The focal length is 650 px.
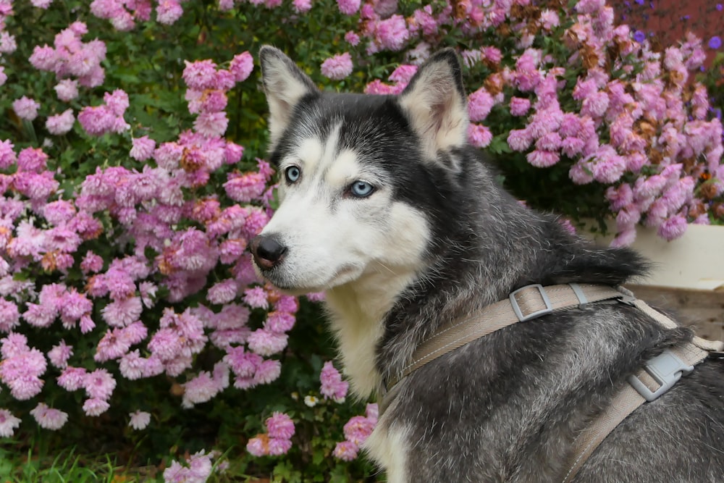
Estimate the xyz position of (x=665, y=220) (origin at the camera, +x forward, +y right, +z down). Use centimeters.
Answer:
(439, 204, -14)

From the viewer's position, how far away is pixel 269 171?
10.8 feet

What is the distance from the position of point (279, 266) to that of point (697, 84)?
475cm

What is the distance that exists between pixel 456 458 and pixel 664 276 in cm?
311

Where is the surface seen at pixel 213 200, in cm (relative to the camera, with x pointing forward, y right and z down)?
(312, -71, -20)

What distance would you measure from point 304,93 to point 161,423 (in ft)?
7.21

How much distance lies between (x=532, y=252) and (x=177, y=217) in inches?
68.1

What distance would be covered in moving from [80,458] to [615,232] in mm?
3613

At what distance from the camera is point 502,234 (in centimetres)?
239

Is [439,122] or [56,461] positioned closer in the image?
[439,122]

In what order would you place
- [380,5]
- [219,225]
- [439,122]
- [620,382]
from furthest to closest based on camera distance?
[380,5]
[219,225]
[439,122]
[620,382]

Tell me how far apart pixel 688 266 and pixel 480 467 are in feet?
10.9

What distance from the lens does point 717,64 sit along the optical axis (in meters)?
7.26

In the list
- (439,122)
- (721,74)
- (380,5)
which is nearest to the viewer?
(439,122)

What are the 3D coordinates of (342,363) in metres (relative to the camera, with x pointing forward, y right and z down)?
(2.74, -0.08, 0.51)

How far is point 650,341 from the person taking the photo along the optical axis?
213 centimetres

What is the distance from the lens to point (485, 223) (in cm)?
241

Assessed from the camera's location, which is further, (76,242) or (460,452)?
(76,242)

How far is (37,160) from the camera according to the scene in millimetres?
3217

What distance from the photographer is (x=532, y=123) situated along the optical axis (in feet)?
12.4

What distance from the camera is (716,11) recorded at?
7.73 meters

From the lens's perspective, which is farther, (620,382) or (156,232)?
(156,232)

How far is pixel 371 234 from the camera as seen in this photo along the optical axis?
2318mm
